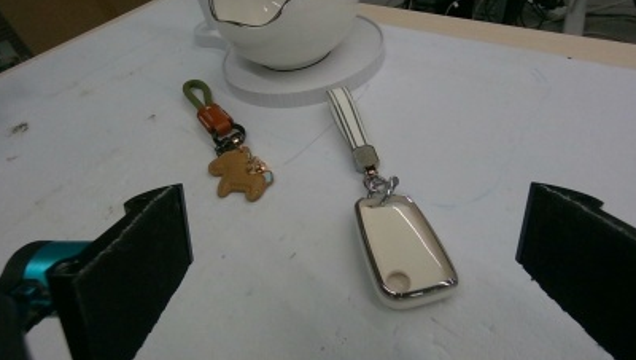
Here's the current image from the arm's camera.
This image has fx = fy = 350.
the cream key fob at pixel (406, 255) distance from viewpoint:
0.179 m
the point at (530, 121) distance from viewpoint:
0.251 m
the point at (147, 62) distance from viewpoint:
0.421 m
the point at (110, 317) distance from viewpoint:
0.060 m
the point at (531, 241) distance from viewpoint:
0.087 m
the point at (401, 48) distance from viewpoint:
0.348 m
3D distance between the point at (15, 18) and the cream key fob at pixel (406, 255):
1.909 m
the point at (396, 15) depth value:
0.436 m
